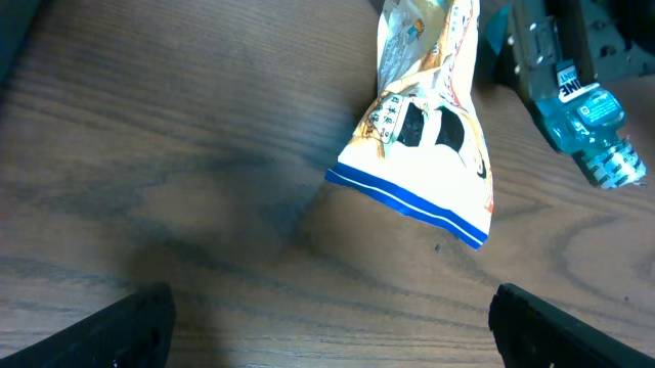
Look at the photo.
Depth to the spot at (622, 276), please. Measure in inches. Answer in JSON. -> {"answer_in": 10.5}
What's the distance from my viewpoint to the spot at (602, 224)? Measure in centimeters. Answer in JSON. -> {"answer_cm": 27.8}
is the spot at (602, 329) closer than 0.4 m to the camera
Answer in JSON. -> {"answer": true}
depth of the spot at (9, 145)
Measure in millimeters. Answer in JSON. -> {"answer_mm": 151}
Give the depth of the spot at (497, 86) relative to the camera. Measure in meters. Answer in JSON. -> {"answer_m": 0.285}
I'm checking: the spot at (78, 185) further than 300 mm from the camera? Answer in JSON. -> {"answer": false}
